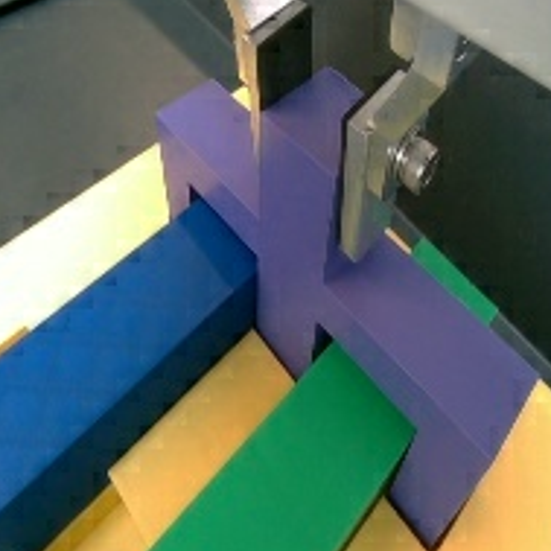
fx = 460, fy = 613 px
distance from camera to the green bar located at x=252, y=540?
13.0 centimeters

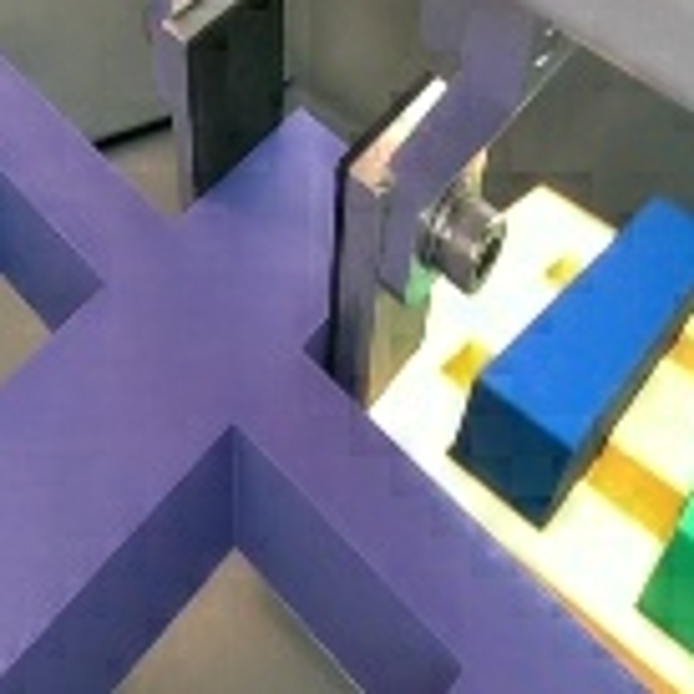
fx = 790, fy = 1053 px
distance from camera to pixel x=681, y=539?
24.7 centimeters

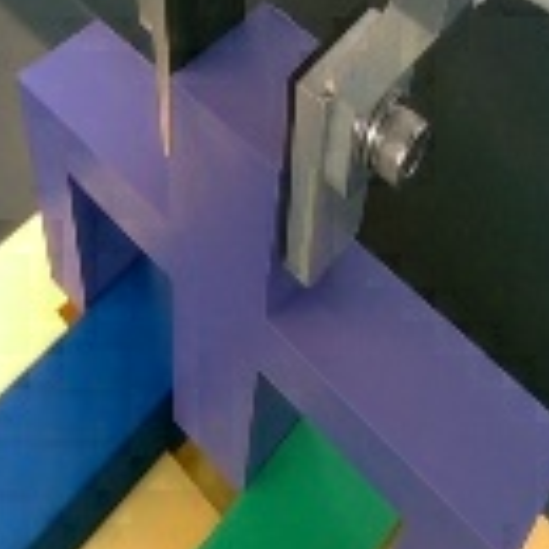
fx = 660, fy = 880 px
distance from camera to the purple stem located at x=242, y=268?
15.0 centimeters

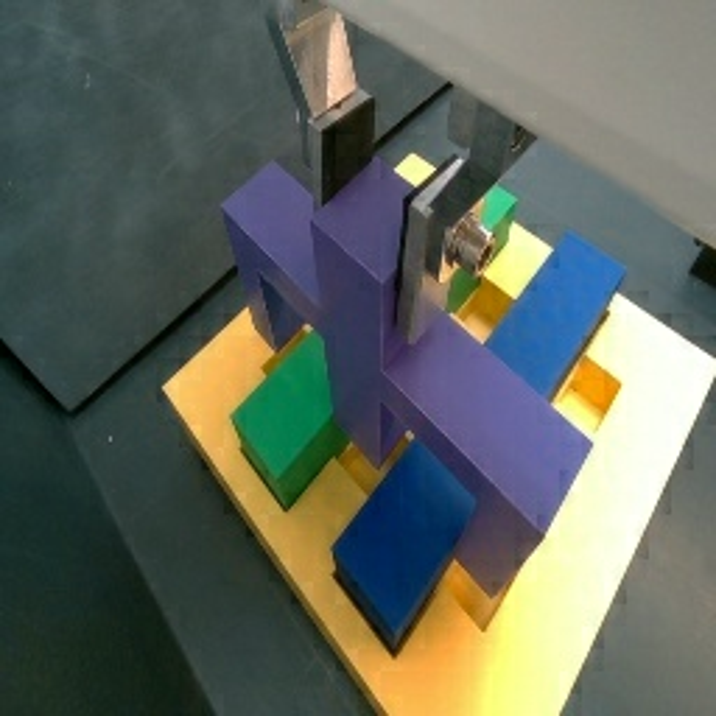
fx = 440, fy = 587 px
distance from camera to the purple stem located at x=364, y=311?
13.9 centimeters

